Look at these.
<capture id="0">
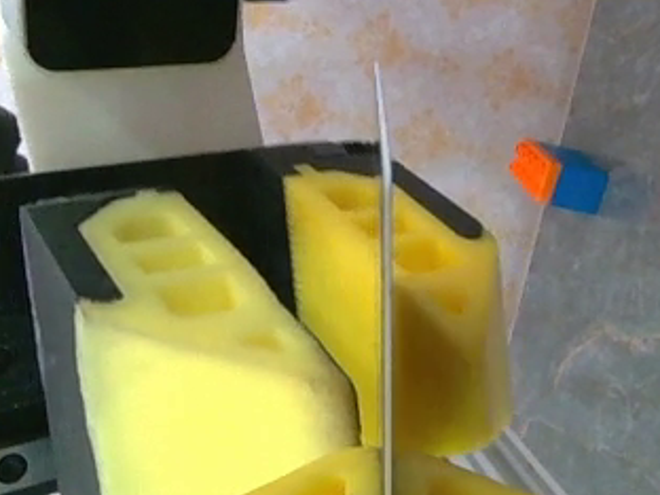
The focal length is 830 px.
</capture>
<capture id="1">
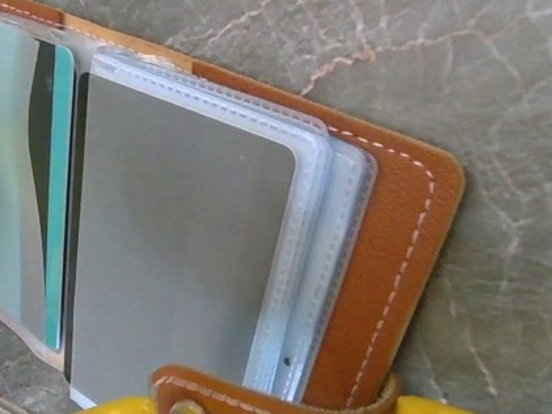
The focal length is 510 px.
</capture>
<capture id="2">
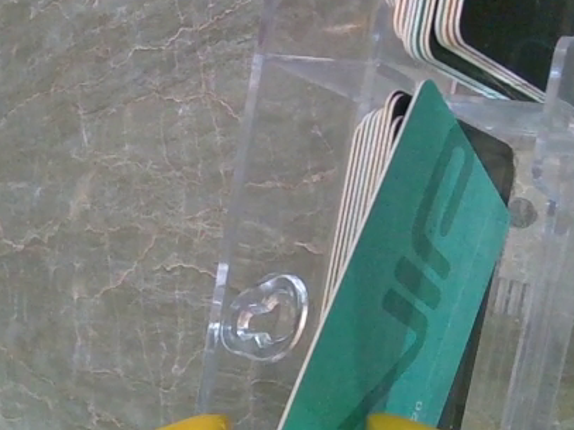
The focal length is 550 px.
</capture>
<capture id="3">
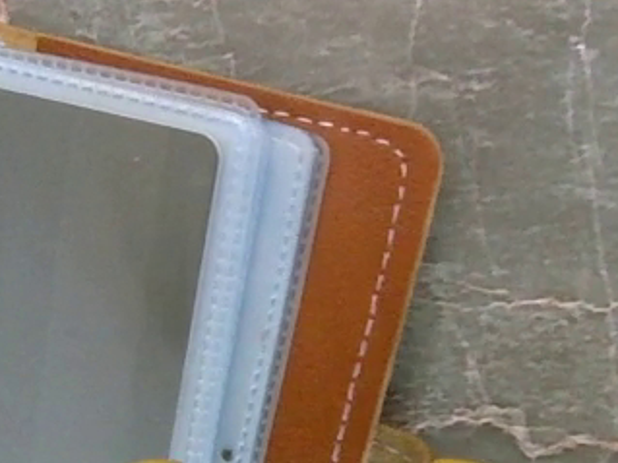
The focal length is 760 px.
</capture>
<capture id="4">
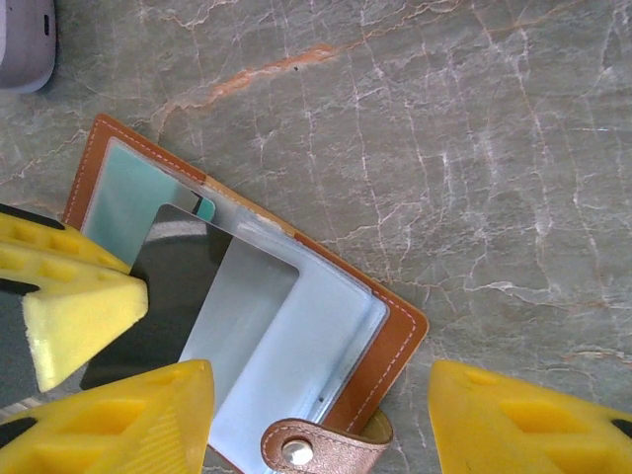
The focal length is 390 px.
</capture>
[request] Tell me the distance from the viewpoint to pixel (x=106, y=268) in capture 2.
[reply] 25.6 cm
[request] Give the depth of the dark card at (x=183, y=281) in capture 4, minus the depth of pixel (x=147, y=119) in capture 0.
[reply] -2.7 cm
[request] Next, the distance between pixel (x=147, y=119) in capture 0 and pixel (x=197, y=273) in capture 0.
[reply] 6.1 cm
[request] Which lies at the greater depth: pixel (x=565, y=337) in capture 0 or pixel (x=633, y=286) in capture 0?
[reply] Pixel (x=565, y=337) in capture 0
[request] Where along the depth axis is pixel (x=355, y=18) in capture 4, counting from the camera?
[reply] 13.0 cm
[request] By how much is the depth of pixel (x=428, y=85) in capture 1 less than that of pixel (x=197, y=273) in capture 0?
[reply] 3.6 cm
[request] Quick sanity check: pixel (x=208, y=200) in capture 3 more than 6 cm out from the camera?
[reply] Yes
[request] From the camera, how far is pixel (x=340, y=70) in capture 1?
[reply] 9.1 cm
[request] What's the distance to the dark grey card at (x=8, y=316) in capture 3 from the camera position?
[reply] 10.2 cm
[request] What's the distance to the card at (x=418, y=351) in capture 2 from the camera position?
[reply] 9.2 cm
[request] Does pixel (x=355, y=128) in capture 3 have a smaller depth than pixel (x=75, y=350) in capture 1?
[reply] Yes
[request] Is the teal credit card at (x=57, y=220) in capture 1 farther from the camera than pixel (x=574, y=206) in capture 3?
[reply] Yes
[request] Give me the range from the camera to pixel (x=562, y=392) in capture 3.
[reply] 9.9 cm
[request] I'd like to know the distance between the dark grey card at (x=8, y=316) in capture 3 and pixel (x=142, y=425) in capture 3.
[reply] 2.3 cm
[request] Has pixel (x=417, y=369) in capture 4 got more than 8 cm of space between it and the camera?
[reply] Yes
